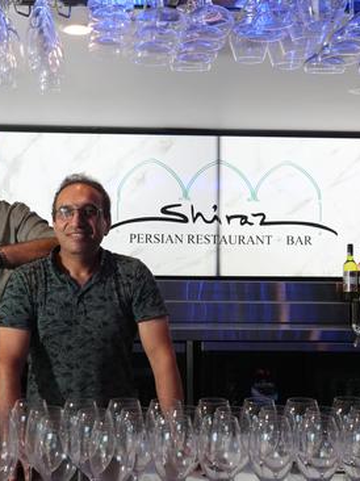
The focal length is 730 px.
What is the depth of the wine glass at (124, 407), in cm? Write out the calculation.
Edge pixels: (108, 411), (139, 400)
Physical size ≈ 6.1 cm
Size in the image = √((139 - 108)² + (411 - 400)²) = 33 px
Distance = focal length · physical size / size in the image = 730 · 6.1 / 33 = 134.9 cm
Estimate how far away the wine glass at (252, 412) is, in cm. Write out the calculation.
Edge pixels: (242, 426), (273, 400)
Physical size ≈ 7.5 cm
Size in the image = √((273 - 242)² + (426 - 400)²) = 40 px
Distance = focal length · physical size / size in the image = 730 · 7.5 / 40 = 136.9 cm
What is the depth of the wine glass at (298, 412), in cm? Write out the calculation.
Edge pixels: (284, 406), (317, 406)
Physical size ≈ 6.1 cm
Size in the image = 317 - 284 = 33 px
Distance = focal length · physical size / size in the image = 730 · 6.1 / 33 = 134.9 cm
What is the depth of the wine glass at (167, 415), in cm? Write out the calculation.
Edge pixels: (145, 413), (183, 413)
Physical size ≈ 7.1 cm
Size in the image = 183 - 145 = 38 px
Distance = focal length · physical size / size in the image = 730 · 7.1 / 38 = 136.4 cm
